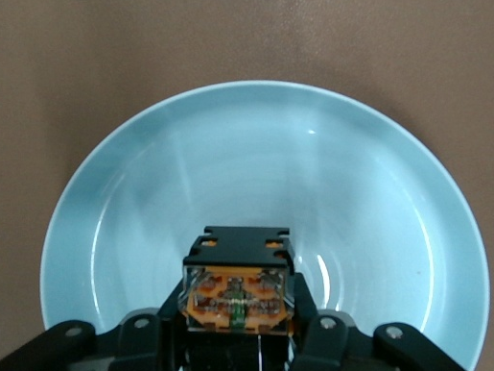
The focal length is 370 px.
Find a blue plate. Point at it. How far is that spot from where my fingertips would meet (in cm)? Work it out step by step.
Where the fingertips would meet: at (243, 305), depth ≈ 16.4 cm
Blue plate: at (256, 153), depth ≈ 15.9 cm
Ahead = object depth − fingertip depth = 15.9 − 16.4 = -0.5 cm
Right of the fingertips ≈ 0.6 cm
Down from the fingertips ≈ -6.7 cm
Distance = √(ahead² + right² + down²) = √((-0.5)² + 0.6² + (-6.7)²) = 6.7 cm
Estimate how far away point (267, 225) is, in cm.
16.6
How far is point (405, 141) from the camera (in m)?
0.14
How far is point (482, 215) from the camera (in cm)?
16.4
